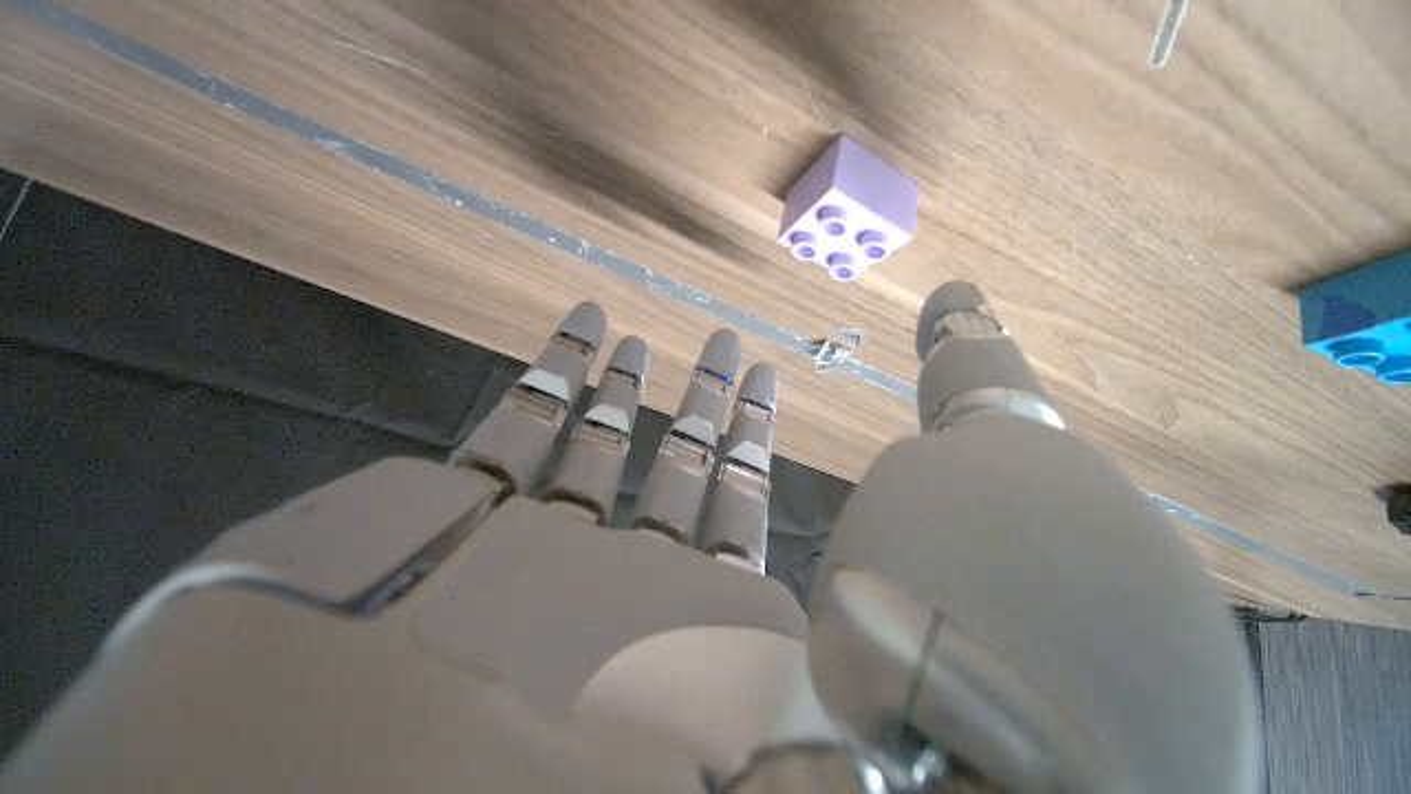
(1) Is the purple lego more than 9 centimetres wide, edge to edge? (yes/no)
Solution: no
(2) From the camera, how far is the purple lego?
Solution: roughly 14.5 centimetres
